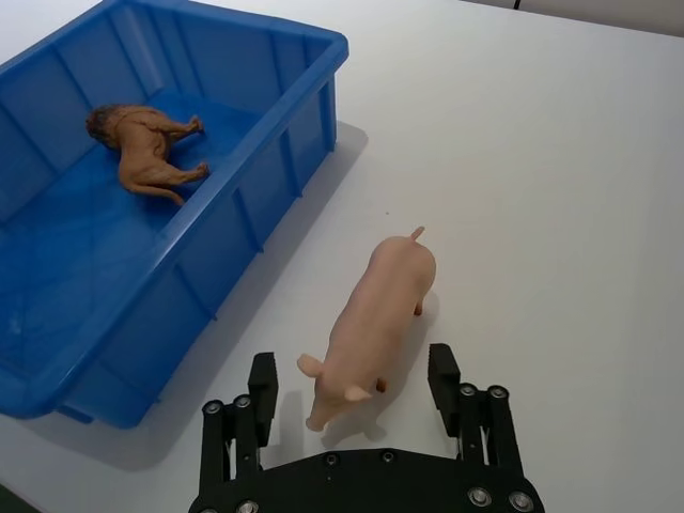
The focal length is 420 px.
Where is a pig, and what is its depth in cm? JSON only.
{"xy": [374, 314], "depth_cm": 16.8}
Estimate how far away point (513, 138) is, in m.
0.297
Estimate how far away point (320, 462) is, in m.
0.112
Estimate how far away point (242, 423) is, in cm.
14.0
